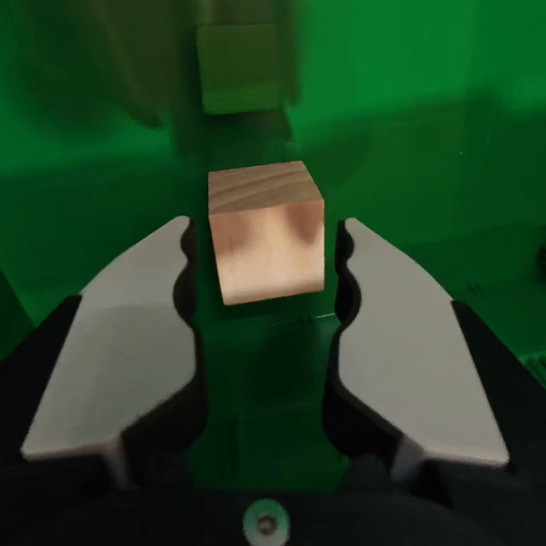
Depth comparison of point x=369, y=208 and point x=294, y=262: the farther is point x=369, y=208.
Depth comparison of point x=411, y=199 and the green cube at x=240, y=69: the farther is point x=411, y=199.
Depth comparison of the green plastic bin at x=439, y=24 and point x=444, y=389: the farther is the green plastic bin at x=439, y=24.
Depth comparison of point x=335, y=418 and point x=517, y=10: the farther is point x=517, y=10.
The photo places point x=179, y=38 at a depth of 135 millimetres.
